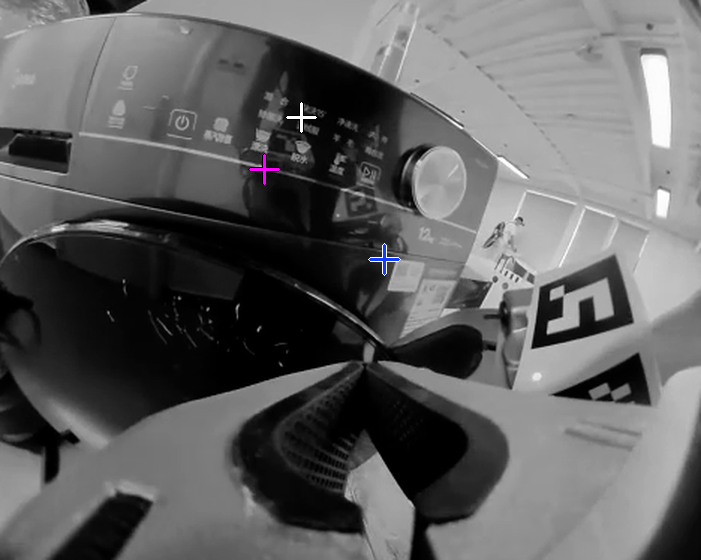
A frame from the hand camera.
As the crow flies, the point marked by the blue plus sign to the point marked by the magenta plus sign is 0.125 metres.
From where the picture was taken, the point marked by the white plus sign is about 0.128 metres away.
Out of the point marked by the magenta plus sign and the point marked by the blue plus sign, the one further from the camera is the point marked by the blue plus sign.
